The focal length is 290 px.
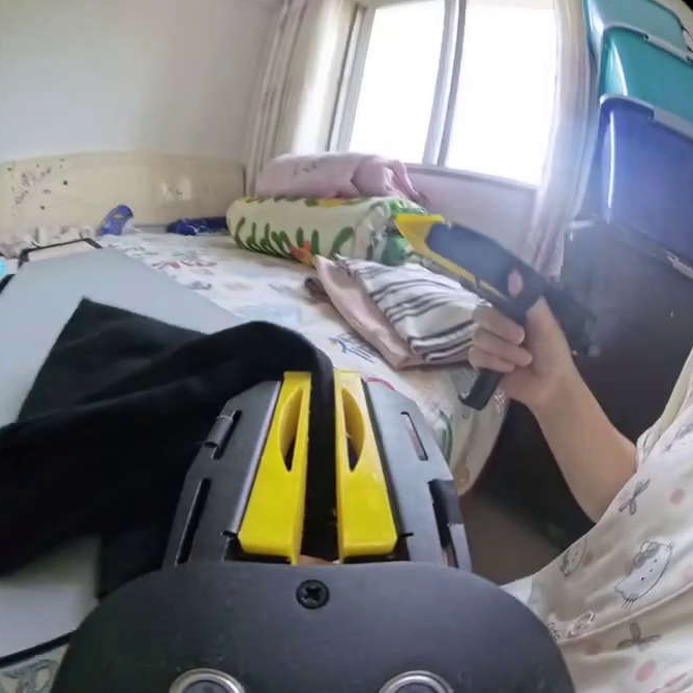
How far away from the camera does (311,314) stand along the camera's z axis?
0.80 m

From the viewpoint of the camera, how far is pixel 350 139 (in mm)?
2545

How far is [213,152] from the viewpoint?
9.020 feet

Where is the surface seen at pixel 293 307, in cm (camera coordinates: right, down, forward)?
(-15.3, -11.4, 83.4)

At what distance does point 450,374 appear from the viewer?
68.5 cm

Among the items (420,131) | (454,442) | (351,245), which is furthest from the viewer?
(420,131)

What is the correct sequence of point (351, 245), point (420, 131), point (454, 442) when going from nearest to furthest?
point (454, 442), point (351, 245), point (420, 131)

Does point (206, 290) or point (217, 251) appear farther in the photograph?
point (217, 251)

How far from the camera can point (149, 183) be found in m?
2.33

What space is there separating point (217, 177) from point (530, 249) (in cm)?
325.9

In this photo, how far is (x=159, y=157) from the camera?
7.602 feet

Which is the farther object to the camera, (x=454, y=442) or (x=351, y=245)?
(x=351, y=245)

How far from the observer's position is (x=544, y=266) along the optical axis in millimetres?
1319

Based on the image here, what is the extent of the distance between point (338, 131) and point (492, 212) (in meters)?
1.92

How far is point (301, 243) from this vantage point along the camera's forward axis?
4.965 feet

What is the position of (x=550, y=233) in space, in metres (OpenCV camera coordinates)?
(1.095, -0.613, 1.289)

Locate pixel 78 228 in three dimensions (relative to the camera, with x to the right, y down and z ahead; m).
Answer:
(-2.359, -1.130, 1.779)

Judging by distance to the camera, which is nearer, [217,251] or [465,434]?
[465,434]

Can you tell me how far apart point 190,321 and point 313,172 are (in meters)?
1.44

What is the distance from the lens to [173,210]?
264.0cm

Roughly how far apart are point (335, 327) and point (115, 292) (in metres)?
0.67

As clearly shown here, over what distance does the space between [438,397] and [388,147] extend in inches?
104.50

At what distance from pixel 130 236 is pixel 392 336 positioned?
2581 millimetres
